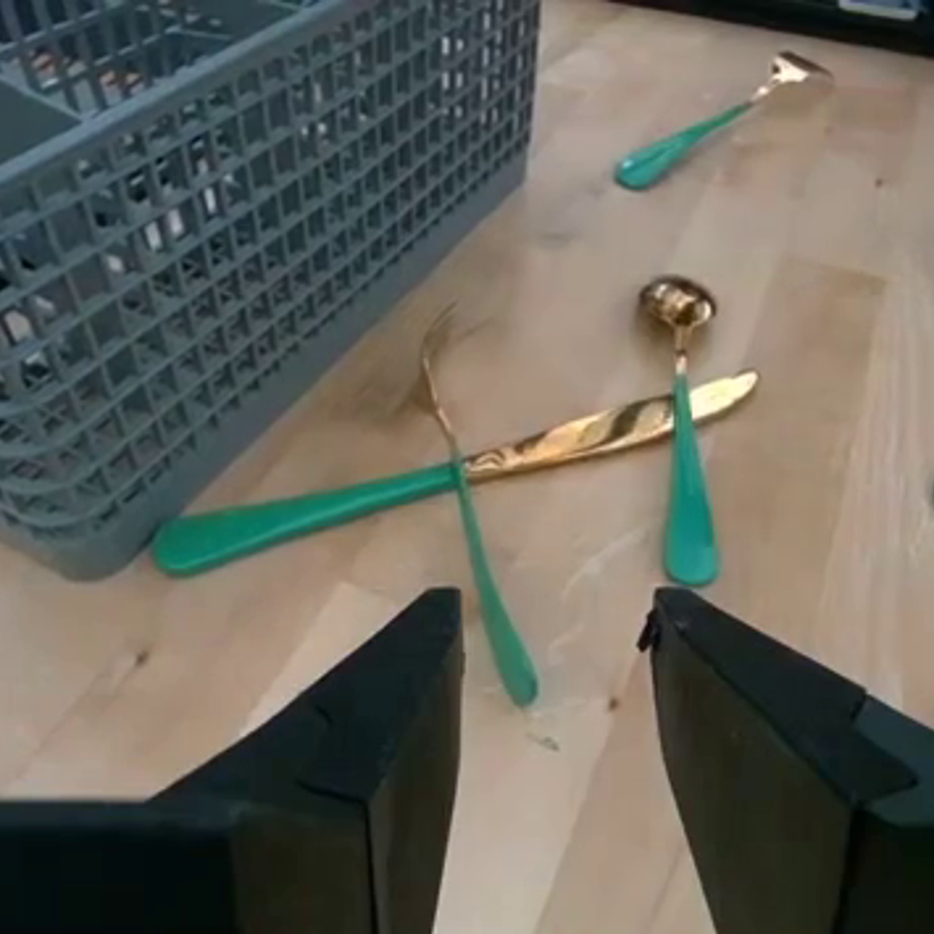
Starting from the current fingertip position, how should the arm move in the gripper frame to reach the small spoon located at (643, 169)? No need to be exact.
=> Right by 3 inches, up by 2 inches, forward by 15 inches
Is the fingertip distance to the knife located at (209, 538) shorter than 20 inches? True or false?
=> True
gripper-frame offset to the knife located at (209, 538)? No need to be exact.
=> Left by 4 inches, down by 2 inches, forward by 6 inches
